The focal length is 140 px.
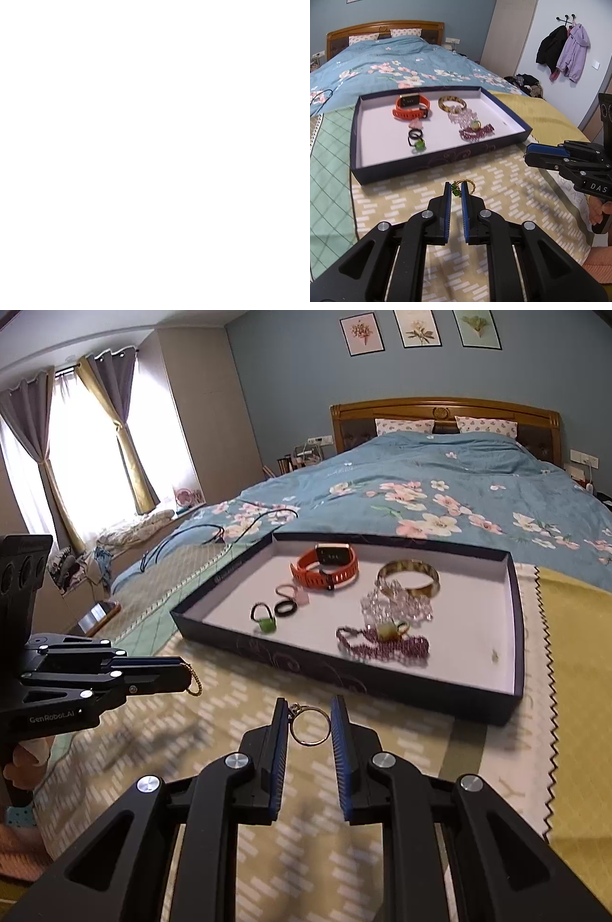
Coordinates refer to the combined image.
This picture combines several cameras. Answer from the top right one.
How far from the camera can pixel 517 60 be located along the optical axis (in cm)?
166.9

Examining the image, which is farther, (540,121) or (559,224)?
(540,121)

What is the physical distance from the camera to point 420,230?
6.4 cm

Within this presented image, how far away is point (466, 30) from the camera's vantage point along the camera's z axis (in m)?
1.79

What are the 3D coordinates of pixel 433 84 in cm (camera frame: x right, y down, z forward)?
(-11.0, -27.0, 53.2)

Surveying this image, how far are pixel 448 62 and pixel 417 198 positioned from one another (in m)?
1.12

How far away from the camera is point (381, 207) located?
0.13 m

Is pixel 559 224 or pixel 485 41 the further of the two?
pixel 485 41

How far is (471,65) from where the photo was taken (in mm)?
1044

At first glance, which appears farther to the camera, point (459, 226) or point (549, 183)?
point (549, 183)

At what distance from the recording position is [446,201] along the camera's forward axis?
0.09 metres

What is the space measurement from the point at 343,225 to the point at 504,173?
0.718ft

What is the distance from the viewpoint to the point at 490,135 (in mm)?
256

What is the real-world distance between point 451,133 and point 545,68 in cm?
184.0

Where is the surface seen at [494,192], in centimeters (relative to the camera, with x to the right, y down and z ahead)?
(4.3, 5.3, 17.7)

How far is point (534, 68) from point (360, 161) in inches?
80.87

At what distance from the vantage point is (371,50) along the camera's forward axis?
3.204ft
